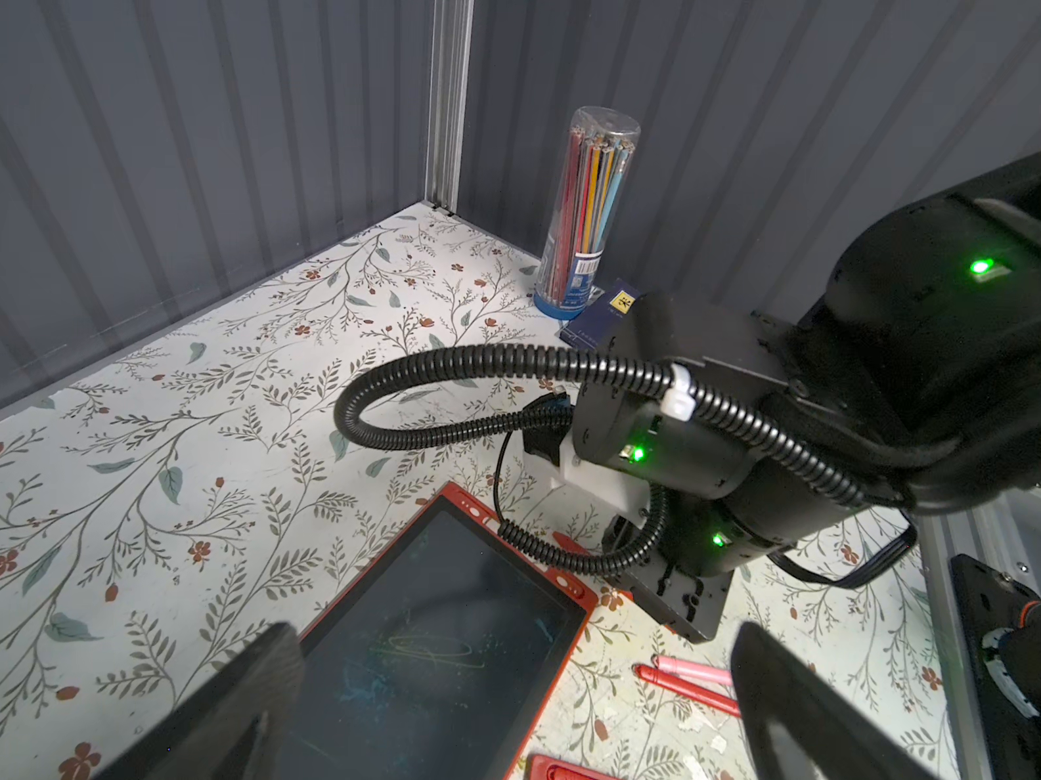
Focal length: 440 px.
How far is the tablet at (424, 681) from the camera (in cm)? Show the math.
Real span: about 14.1 cm
Endpoints: (330, 606), (517, 754)
Apparent span = sqrt((517 - 330)^2 + (754 - 606)^2) = 238 px
Distance = focal length * real span / apparent span = 440 * 14.1 / 238 = 26.1 cm
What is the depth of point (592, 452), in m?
0.159
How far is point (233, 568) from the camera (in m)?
0.294
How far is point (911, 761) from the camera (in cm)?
6.1
